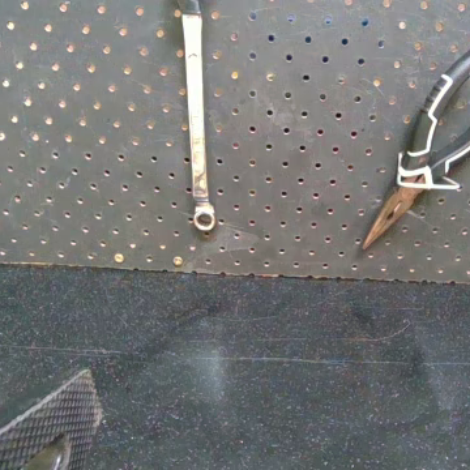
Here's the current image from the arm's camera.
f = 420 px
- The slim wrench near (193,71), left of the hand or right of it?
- Should be left.
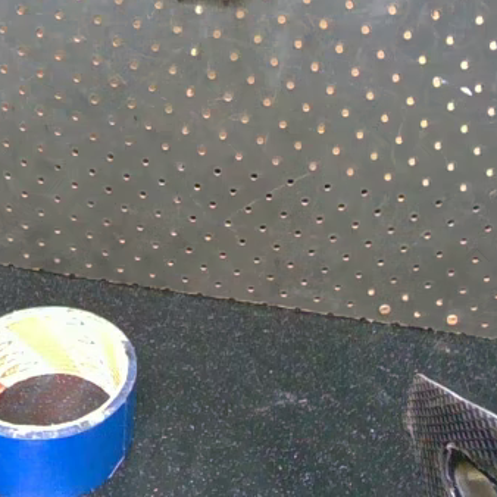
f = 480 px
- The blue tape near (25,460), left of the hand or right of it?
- Should be left.
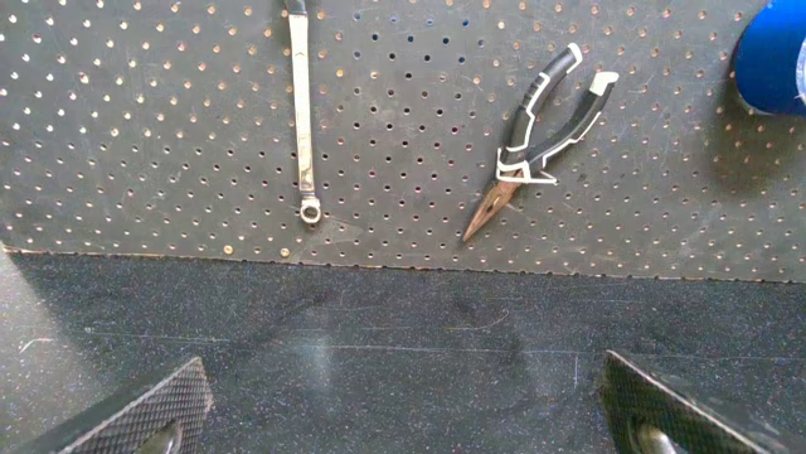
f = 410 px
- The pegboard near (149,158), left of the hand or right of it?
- Should be left.
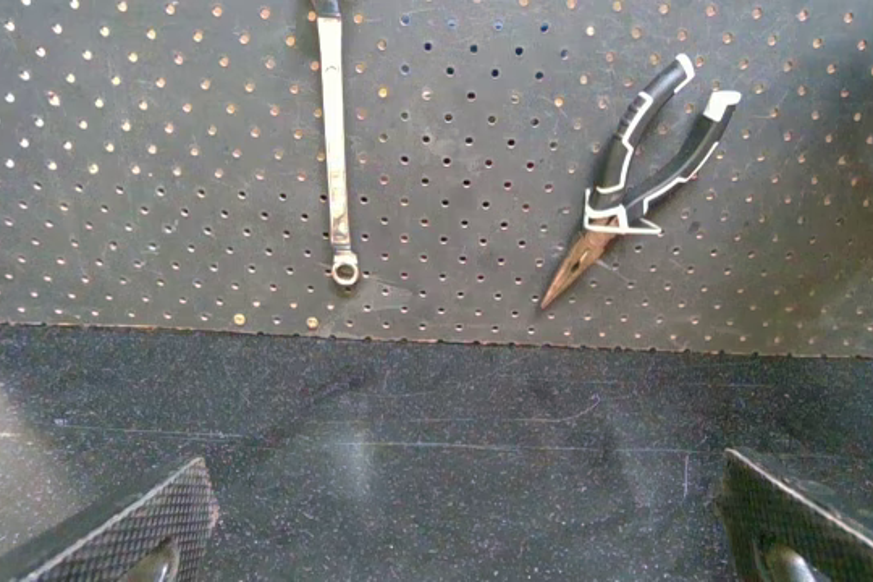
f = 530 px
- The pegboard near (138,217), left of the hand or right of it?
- Should be left.
